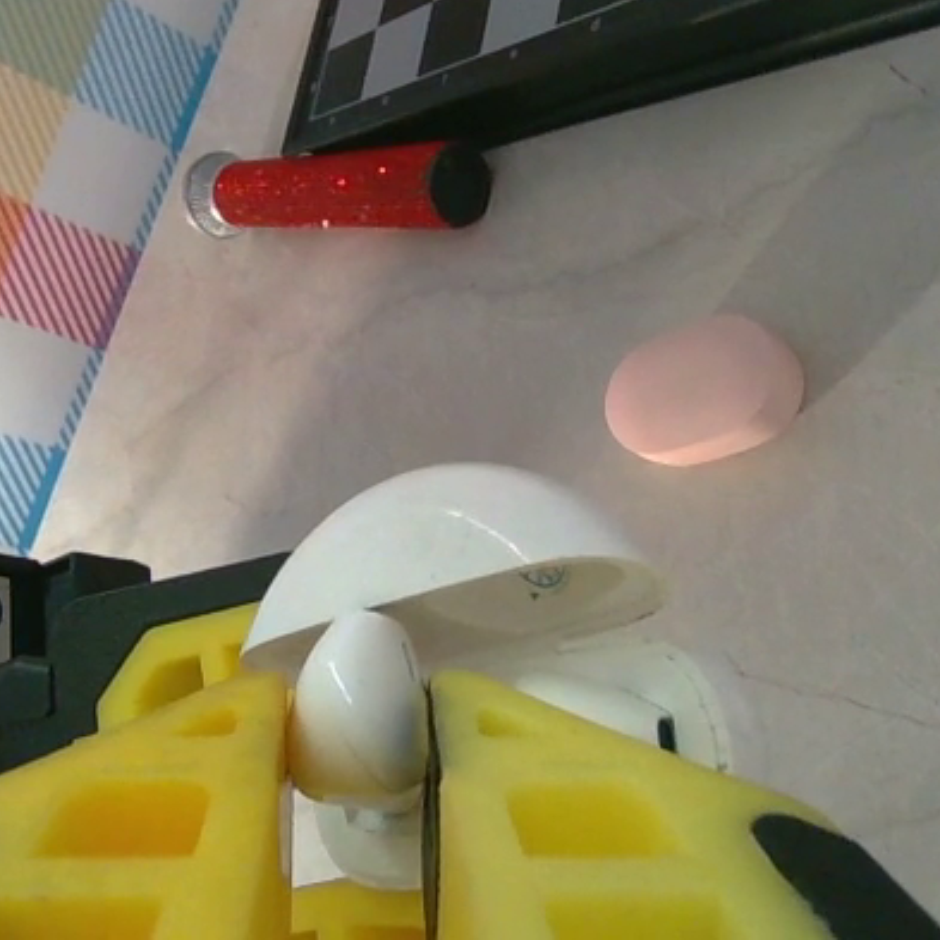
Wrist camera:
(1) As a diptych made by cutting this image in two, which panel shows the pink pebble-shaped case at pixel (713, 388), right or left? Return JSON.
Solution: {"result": "right"}
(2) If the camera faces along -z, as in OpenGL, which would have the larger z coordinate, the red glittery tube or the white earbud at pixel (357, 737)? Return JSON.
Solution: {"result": "the white earbud"}
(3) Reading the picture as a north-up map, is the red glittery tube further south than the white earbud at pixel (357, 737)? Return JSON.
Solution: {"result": "no"}
